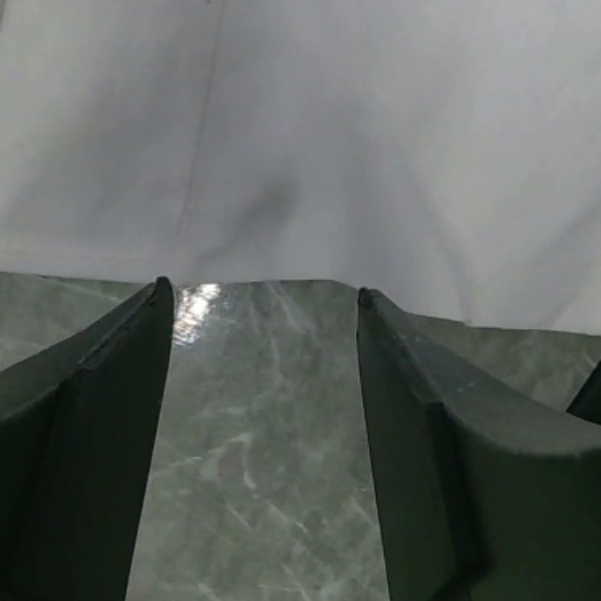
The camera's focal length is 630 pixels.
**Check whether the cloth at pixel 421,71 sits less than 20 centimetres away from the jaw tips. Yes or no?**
yes

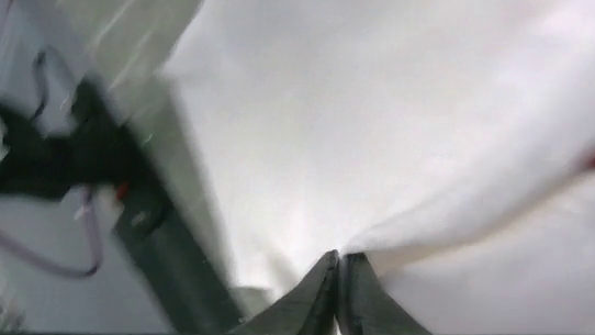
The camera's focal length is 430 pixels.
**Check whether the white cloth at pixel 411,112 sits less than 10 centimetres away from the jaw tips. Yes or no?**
no

